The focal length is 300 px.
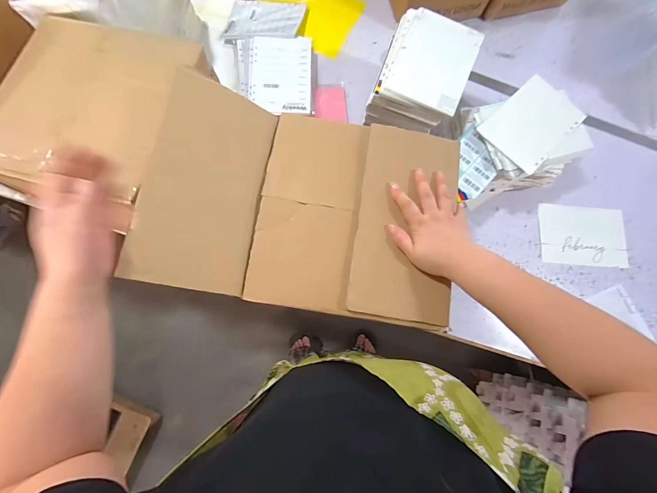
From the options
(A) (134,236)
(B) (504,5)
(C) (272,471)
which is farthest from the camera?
(B) (504,5)

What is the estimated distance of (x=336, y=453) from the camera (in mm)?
243

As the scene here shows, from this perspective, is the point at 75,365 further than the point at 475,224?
No

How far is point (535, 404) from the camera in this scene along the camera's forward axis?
98.4 centimetres

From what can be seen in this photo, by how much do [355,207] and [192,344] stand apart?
1433 mm

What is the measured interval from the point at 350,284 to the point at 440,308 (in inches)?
5.35

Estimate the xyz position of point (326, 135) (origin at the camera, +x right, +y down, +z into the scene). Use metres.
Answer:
(-0.003, -0.180, 0.490)

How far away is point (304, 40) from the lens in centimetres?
77.5

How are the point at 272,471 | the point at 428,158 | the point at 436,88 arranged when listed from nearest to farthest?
1. the point at 272,471
2. the point at 428,158
3. the point at 436,88

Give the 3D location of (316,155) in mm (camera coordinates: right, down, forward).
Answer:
(-19, -146, 483)

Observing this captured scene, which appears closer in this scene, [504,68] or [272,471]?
[272,471]

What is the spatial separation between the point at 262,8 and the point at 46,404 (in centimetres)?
96.7

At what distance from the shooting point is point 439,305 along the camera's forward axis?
1.442ft

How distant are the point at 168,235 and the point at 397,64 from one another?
532 mm

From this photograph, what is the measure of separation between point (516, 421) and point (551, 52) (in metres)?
1.167

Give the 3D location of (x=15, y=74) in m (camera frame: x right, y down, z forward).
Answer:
(-0.536, -0.294, 0.517)

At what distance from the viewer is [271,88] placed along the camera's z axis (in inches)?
29.09

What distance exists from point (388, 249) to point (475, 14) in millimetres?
844

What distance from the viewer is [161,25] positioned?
66.5cm

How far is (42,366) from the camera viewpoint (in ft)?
1.006

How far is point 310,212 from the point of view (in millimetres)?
464

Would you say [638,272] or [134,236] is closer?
[134,236]

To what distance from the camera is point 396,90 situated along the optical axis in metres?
0.587
